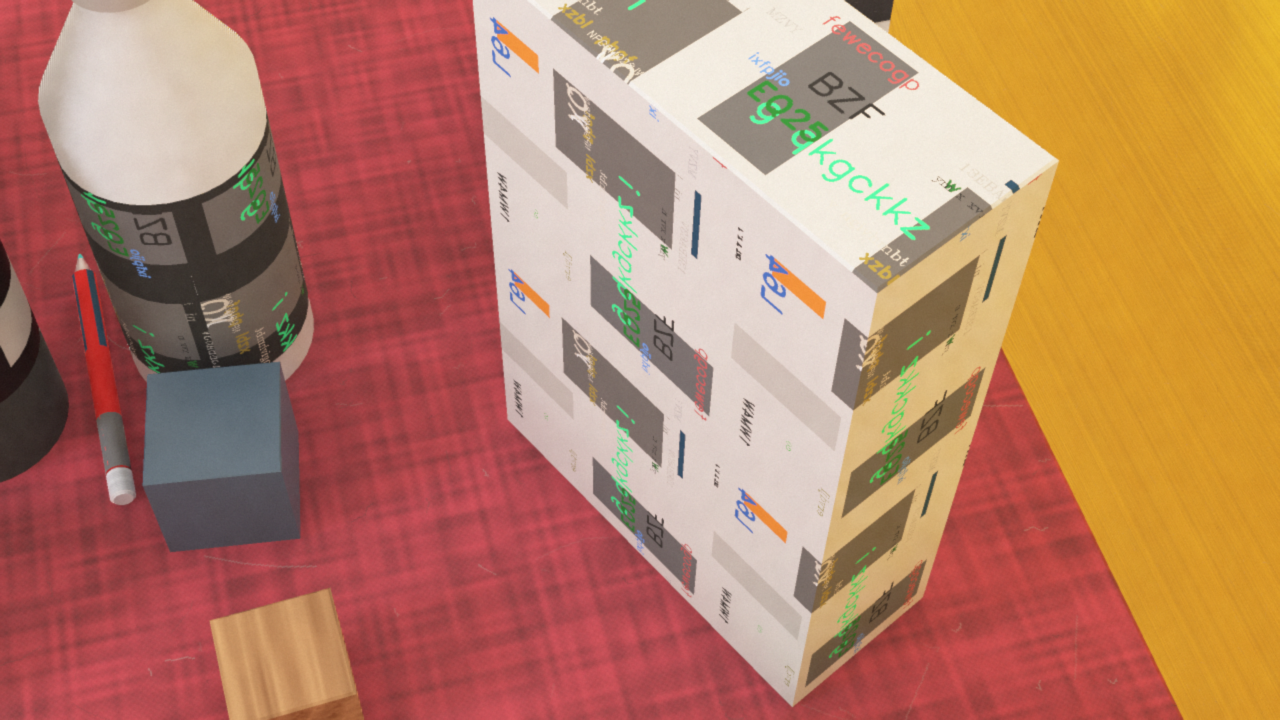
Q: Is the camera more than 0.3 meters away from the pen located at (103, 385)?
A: Yes
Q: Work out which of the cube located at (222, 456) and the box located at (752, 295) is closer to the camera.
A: The box
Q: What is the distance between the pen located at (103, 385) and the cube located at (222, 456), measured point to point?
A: 0.085 meters
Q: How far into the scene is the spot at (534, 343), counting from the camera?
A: 0.567 meters
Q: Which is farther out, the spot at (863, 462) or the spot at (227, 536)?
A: The spot at (227, 536)
